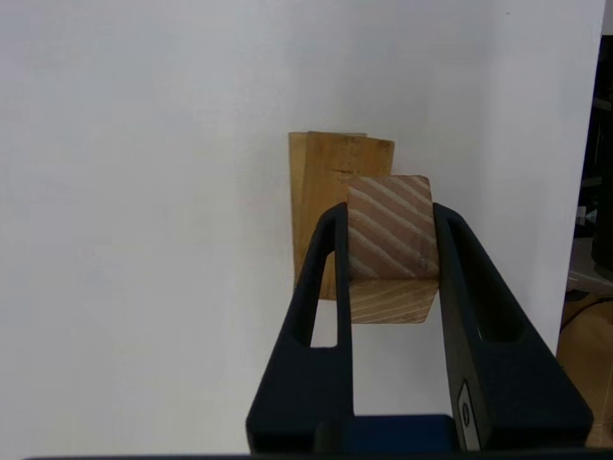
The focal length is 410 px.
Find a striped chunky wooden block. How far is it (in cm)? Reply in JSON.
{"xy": [391, 246], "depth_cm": 11.2}
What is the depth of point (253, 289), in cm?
18.9
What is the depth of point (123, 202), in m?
0.173
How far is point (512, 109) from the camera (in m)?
0.180
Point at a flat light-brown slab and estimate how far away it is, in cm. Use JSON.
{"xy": [322, 191], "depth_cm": 14.8}
